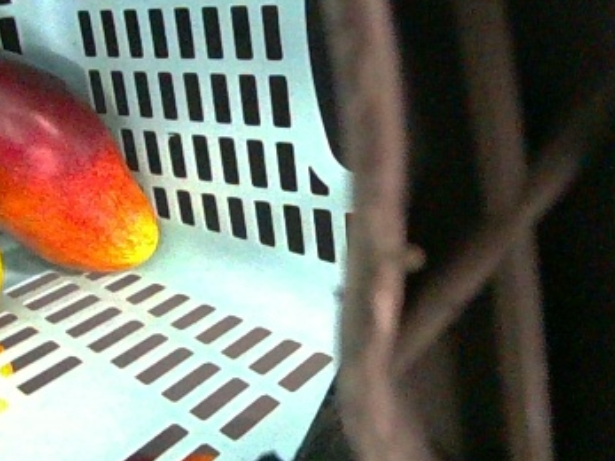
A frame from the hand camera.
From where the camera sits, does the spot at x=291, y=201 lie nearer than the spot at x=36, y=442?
no

